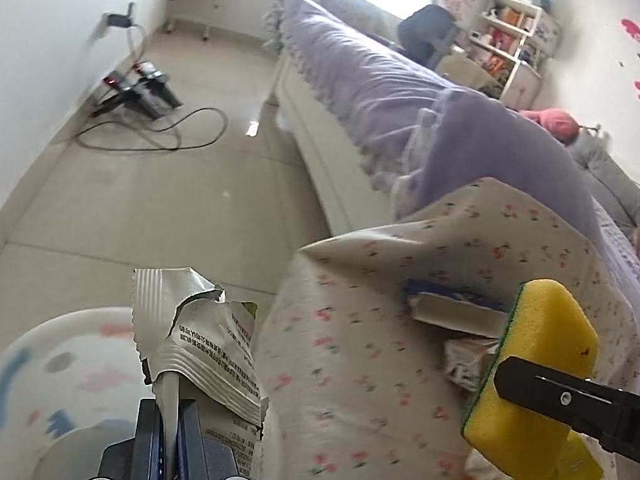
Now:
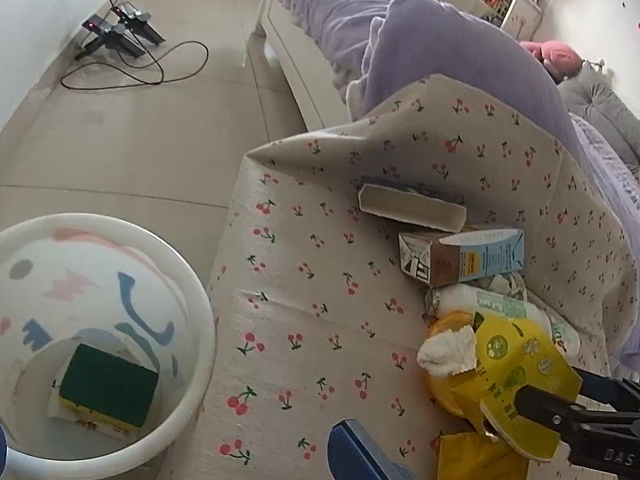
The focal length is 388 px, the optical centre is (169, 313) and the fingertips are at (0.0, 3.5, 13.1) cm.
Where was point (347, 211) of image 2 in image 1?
[396, 316]
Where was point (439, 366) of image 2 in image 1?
[485, 474]
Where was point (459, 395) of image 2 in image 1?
out of view
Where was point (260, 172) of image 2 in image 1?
[315, 272]
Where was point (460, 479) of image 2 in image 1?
out of view
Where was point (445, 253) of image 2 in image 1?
[489, 360]
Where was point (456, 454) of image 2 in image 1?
out of view
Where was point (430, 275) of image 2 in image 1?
[477, 384]
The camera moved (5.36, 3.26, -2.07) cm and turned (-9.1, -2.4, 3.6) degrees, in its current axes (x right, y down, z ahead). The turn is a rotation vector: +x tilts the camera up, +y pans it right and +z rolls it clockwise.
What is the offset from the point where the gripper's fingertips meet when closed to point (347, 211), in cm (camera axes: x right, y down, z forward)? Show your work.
Same point in image 1: (396, 316)
Lens distortion: too large to triangulate
Estimated depth ≈ 30.8 cm
Right of the camera ≈ 15.7 cm
Down from the camera ≈ -9.0 cm
Offset = (right, down, depth) − fingertips = (15.7, -9.0, 30.8) − (0.0, 3.5, 13.1) = (15.7, -12.5, 17.7) cm
Between the fingers? no
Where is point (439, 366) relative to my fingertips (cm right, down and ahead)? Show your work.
Same point in image 1: (485, 474)
Lens distortion: too large to triangulate
Estimated depth ≈ 20.3 cm
Right of the camera ≈ 17.4 cm
Down from the camera ≈ 3.4 cm
Offset = (right, down, depth) − fingertips = (17.4, 3.4, 20.3) − (0.0, 3.5, 13.1) = (17.4, -0.1, 7.2) cm
Between the fingers? no
